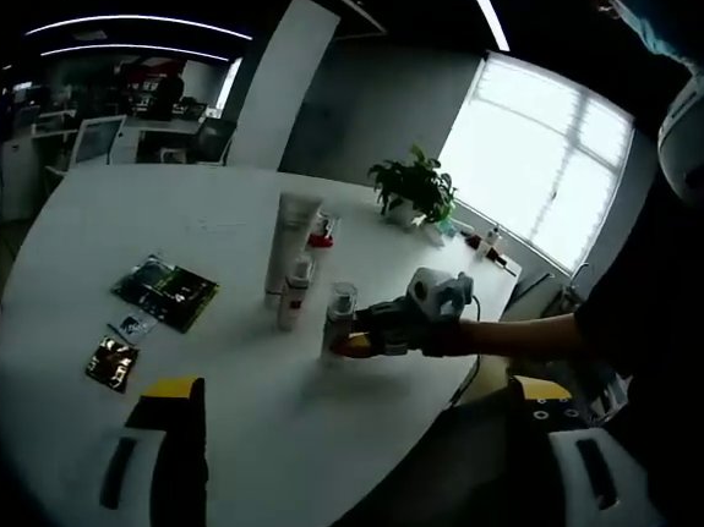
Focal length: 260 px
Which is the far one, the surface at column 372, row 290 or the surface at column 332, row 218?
The surface at column 372, row 290.
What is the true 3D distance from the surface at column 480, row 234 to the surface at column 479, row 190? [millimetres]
445 mm.
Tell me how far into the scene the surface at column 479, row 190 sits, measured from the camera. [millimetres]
2268 mm.
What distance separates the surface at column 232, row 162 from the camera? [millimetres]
2560 mm.
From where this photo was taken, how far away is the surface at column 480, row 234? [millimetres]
2271 mm.
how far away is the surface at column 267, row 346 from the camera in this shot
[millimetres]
325 mm.
